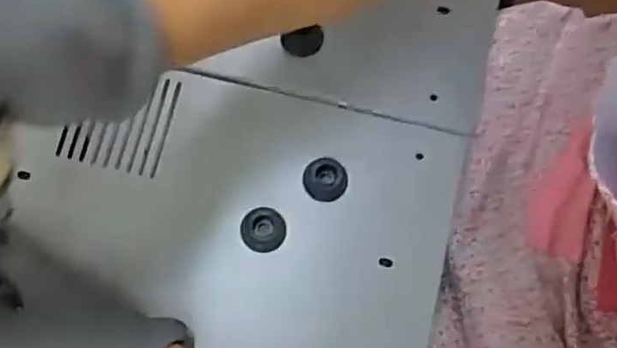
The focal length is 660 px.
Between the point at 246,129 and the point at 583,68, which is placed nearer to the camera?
the point at 246,129

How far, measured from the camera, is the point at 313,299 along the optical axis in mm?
355

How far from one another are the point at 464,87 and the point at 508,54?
0.189m

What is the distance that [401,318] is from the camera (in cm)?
35.2

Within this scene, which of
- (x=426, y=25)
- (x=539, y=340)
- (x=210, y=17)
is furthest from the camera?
(x=539, y=340)

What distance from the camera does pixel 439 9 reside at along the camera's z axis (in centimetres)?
40.4

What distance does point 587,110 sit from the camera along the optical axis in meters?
0.523

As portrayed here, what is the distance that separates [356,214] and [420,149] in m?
0.053

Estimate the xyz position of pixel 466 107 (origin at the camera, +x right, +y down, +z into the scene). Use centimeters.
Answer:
(9.0, -3.7, 38.7)

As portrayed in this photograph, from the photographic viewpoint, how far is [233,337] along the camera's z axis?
34.5 centimetres

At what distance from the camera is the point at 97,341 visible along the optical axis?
306 millimetres

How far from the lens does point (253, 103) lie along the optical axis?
384 mm

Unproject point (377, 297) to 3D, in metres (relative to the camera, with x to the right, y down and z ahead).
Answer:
(0.037, 0.067, 0.356)

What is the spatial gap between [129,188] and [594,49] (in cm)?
39.1

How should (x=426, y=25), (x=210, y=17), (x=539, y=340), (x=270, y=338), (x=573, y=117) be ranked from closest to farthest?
(x=210, y=17)
(x=270, y=338)
(x=426, y=25)
(x=539, y=340)
(x=573, y=117)

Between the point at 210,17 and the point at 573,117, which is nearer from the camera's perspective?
the point at 210,17

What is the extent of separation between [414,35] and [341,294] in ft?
0.520

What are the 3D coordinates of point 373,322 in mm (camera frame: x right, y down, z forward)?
(35, 80, 352)

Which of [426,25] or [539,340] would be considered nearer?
[426,25]

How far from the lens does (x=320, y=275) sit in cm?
35.9

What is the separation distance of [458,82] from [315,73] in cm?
8.3

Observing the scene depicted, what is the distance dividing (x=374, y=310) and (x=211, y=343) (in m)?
0.089

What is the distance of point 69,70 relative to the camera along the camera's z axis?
177 mm
